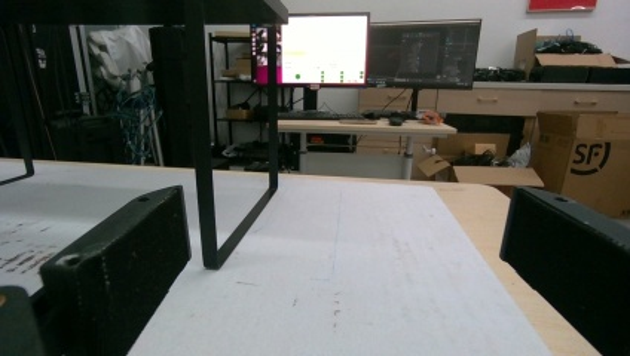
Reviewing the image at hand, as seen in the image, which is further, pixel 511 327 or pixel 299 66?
pixel 299 66

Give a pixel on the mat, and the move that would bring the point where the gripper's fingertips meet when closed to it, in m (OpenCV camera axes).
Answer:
(357,267), offset (0.024, 0.063, 0.136)

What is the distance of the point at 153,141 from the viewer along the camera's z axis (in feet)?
7.656

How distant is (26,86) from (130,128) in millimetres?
1018

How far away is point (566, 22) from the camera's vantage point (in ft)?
8.312

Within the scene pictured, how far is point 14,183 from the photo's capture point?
0.430m

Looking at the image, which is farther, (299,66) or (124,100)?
(124,100)

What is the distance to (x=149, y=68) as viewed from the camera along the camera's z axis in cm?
235.4

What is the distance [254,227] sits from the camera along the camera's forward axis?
31.4 centimetres

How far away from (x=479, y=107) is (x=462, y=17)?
89.0 cm

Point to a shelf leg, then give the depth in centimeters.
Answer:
[204, 149], 21.2 centimeters

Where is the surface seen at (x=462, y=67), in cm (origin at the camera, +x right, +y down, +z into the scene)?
(70.1, -52.0, 152.3)

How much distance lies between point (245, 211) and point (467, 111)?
2358 mm

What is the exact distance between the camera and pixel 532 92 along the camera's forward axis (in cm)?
221.7

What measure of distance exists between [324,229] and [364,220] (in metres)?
0.048

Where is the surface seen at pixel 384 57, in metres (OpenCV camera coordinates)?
(0.351, -0.609, 1.636)

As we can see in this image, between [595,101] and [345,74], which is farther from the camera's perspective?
[595,101]

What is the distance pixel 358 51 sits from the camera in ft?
5.206

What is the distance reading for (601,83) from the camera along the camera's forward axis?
6.970 feet
